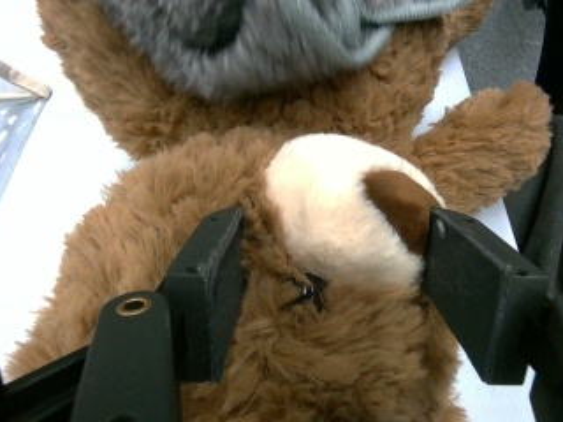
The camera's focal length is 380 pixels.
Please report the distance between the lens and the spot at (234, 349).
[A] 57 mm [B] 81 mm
B
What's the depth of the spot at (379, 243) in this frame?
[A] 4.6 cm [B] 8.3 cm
B
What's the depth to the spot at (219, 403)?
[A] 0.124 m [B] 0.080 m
B
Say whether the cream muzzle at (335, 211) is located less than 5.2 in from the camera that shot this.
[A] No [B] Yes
B
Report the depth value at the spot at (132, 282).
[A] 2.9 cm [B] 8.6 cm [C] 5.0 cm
B
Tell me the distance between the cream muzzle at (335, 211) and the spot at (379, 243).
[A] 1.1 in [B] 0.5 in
B
